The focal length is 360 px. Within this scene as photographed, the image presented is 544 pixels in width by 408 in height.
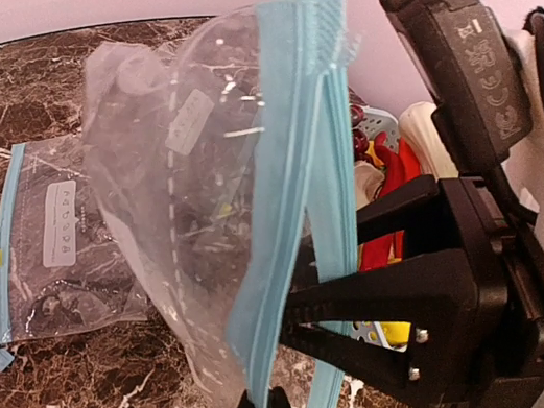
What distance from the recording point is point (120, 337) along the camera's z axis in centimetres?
25.4

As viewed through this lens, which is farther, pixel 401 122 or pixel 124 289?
pixel 401 122

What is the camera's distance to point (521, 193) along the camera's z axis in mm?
114

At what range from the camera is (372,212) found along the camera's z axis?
14.5 centimetres

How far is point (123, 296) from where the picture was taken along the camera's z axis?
0.27 metres

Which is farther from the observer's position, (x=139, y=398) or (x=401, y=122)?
(x=401, y=122)

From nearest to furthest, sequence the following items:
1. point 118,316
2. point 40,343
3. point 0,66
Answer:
point 40,343 < point 118,316 < point 0,66

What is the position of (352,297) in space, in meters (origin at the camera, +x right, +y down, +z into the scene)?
(0.024, 0.028, 0.104)

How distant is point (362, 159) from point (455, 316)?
269 mm

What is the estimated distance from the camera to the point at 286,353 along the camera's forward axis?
1.017ft

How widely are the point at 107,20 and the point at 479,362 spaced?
624mm

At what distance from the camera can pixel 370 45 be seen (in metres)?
0.68

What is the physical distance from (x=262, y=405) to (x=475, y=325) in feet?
0.20

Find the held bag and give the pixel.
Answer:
(208, 159)

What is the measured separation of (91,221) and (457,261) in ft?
0.95

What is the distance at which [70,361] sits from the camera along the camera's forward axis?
8.83 inches

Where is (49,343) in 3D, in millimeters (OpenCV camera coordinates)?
(-170, 107, 224)

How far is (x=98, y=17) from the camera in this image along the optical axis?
0.47 meters
